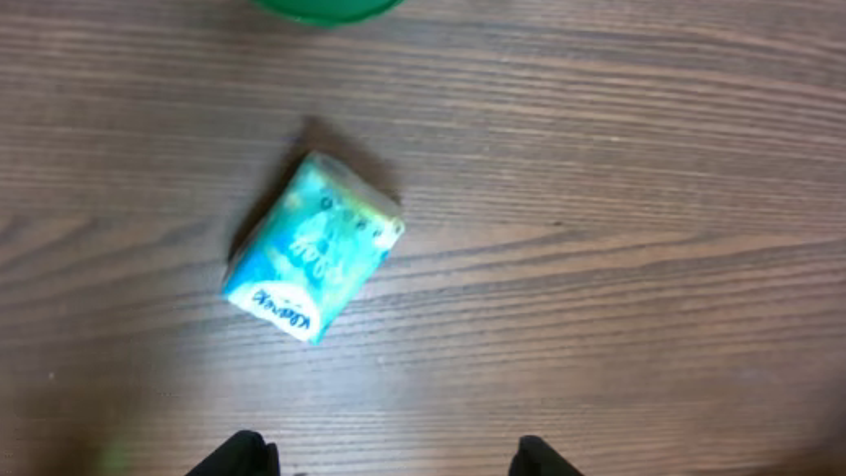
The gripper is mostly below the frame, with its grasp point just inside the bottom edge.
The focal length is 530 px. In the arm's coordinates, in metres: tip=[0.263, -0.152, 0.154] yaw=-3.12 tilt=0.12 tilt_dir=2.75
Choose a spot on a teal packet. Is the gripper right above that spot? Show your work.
Teal packet: pixel (328, 232)
Where the gripper would land: (348, 193)
Gap right in the picture ≈ -0.009 m
Gap up in the picture ≈ -0.016 m
Picture right, in the arm's axes = (cos(yaw), sin(yaw)) = (cos(-3.12), sin(-3.12)) = (-1.000, -0.022)
Picture up, in the arm's axes = (-sin(yaw), cos(yaw)) = (0.022, -1.000)
Move = gap right * picture right + gap up * picture up = -0.009 * (-1.000, -0.022) + (-0.016) * (0.022, -1.000) = (0.009, 0.016) m
New position = tip + move = (0.263, -0.152) + (0.009, 0.016) = (0.272, -0.136) m
Length of the move = sqrt(0.009^2 + 0.016^2) = 0.018 m
Lined up (within 0.02 m)? 0.018 < 0.02, so yes
